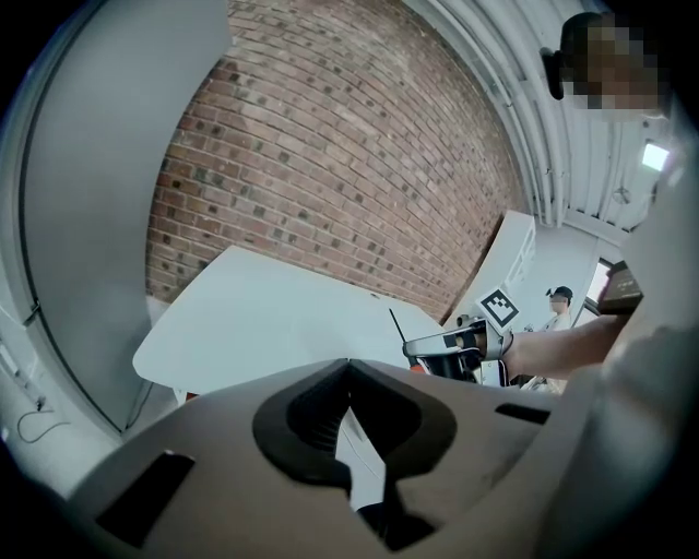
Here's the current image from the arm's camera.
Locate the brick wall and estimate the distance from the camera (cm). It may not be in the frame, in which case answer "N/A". [327, 143], 57 centimetres
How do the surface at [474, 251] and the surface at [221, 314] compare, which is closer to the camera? The surface at [221, 314]
